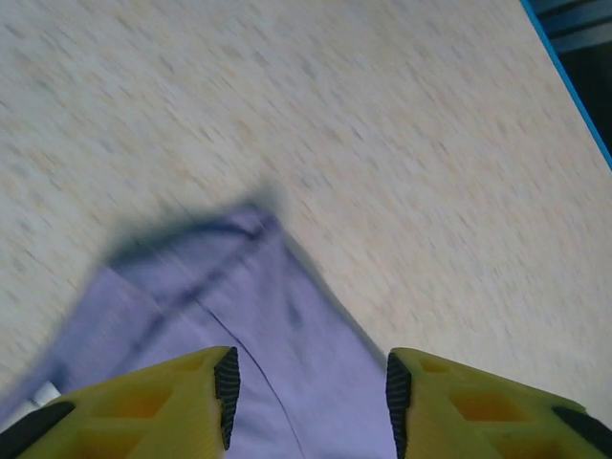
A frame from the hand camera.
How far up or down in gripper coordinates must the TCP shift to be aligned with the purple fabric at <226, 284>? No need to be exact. Move the gripper 5 cm down.
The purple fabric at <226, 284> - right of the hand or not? no
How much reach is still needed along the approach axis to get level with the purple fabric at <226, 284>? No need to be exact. 10 cm or so.
